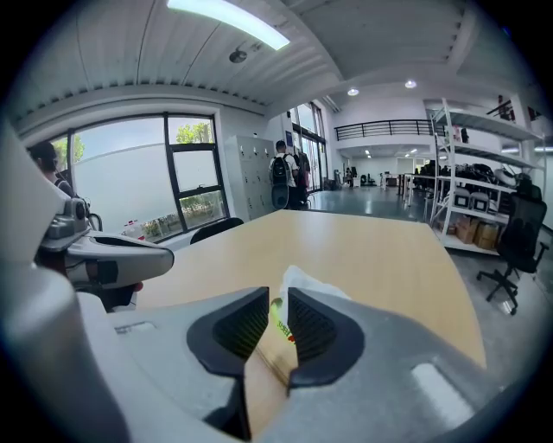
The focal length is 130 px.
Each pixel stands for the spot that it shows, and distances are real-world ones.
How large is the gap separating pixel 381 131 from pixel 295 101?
359.2cm

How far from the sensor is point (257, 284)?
0.315 meters

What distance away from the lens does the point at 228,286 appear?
12.25 inches

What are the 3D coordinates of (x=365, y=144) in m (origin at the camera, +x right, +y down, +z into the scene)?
(3.179, -2.828, 3.839)

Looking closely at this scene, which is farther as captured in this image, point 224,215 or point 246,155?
point 224,215

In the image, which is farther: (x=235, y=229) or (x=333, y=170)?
(x=333, y=170)

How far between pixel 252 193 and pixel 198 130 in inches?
61.55

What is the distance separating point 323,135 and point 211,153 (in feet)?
14.711

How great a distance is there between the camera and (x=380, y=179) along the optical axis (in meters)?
4.127

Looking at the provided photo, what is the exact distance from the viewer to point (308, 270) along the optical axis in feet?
1.127

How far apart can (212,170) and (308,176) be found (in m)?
2.165

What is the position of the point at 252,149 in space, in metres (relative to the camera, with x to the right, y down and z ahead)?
(-0.429, -1.215, 1.984)

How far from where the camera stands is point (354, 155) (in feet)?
14.558

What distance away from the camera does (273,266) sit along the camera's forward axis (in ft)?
1.242

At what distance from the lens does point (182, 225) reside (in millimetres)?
1925

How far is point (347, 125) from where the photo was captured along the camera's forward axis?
3908mm

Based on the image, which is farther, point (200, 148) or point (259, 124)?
point (259, 124)
